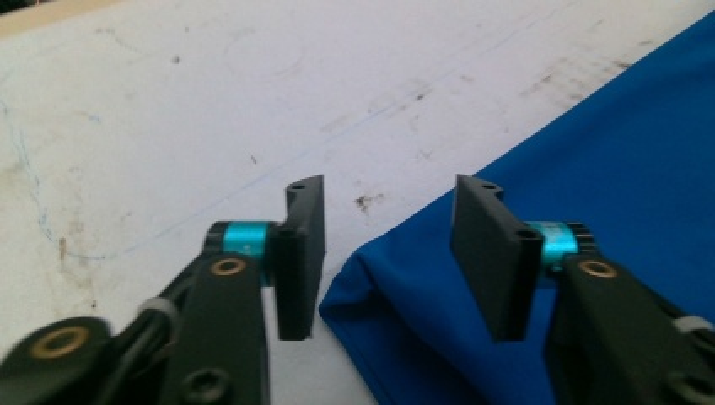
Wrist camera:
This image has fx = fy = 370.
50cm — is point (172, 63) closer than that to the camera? Yep
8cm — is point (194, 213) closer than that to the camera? Nope
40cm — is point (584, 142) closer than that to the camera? Yep
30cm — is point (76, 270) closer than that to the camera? Yep
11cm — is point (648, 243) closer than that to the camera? Nope
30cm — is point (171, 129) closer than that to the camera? Yep
